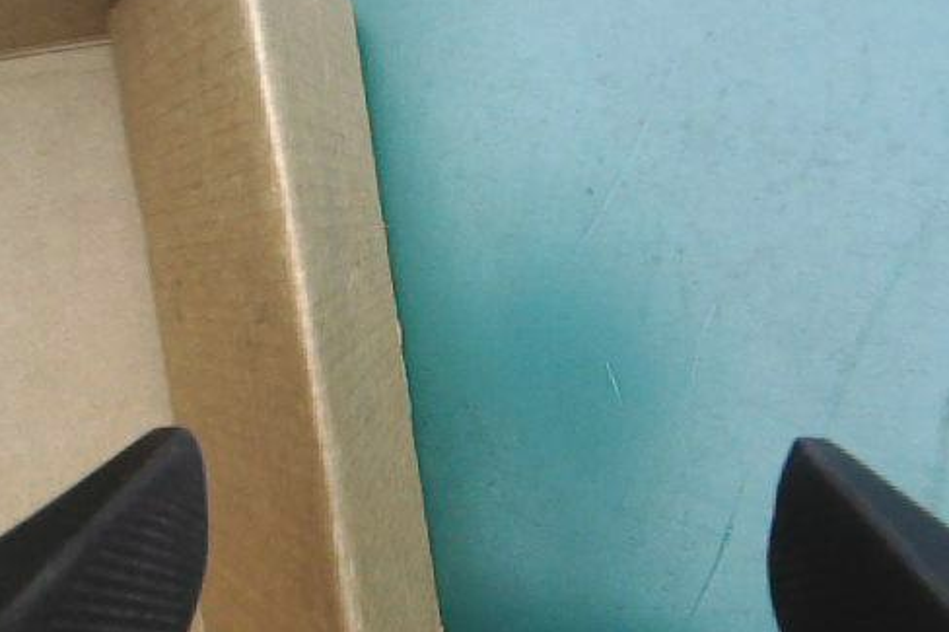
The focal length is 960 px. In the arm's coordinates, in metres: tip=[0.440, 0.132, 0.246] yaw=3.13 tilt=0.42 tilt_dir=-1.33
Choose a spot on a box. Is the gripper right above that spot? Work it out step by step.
Box: pixel (125, 236)
Where the gripper would land: (541, 385)
Offset right in the image ≈ -0.126 m
Offset up in the image ≈ 0.043 m
Image right, in the arm's axes = (cos(yaw), sin(yaw)) = (cos(3.13), sin(3.13)) = (-1.000, 0.012)
Image up, in the arm's axes = (-sin(yaw), cos(yaw)) = (-0.012, -1.000)
Move = offset right × image right + offset up × image up = -0.126 × (-1.000, 0.012) + 0.043 × (-0.012, -1.000) = (0.125, -0.045) m
Goal = tip + move = (0.440, 0.132) + (0.125, -0.045) = (0.565, 0.087) m
Length of the move = √(0.125² + (-0.045)²) = 0.133 m
Lined up (within 0.02 m)? 0.133 ≥ 0.02, so no
